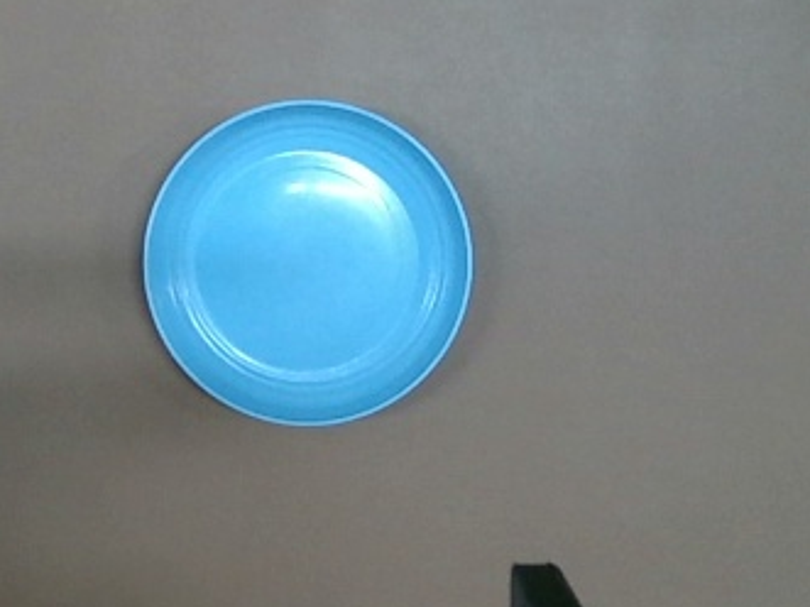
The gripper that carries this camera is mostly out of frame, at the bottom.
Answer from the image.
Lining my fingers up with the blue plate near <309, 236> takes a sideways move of 2.3 cm right.
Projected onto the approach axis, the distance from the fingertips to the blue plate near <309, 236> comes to 42.6 cm.
